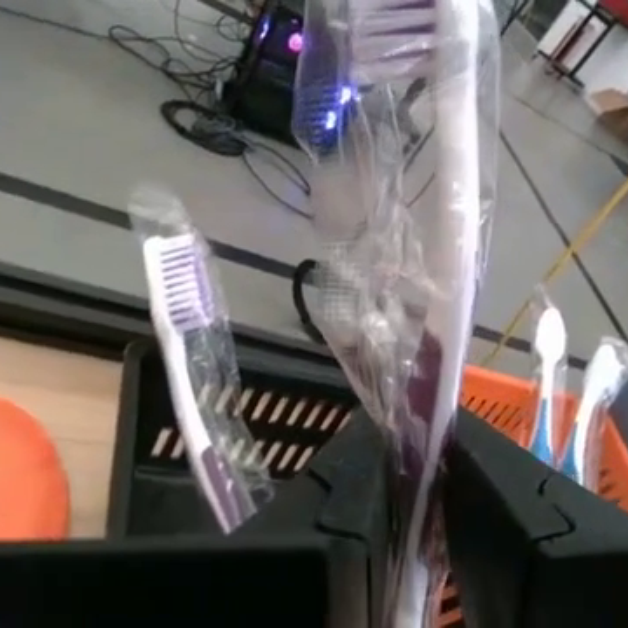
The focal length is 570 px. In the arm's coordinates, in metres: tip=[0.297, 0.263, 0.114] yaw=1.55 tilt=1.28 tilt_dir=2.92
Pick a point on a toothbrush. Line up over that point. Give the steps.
Toothbrush: at (550, 341)
Going straight down, the gripper lands at: (184, 626)
Offset right in the picture ~ 0.125 m
Offset up in the picture ~ 0.132 m
Picture right, in the arm's axes = (cos(yaw), sin(yaw)) = (cos(1.55), sin(1.55)) = (0.021, 1.000)
Picture up, in the arm's axes = (-sin(yaw), cos(yaw)) = (-1.000, 0.021)
Move = offset right * picture right + offset up * picture up = 0.125 * (0.021, 1.000) + 0.132 * (-1.000, 0.021) = (-0.129, 0.128) m
New position = tip + move = (0.297, 0.263) + (-0.129, 0.128) = (0.168, 0.391) m
Distance to move = sqrt((-0.129)**2 + 0.128**2) = 0.182 m
Lined up before the move (within 0.02 m)? 0.182 >= 0.02, so no
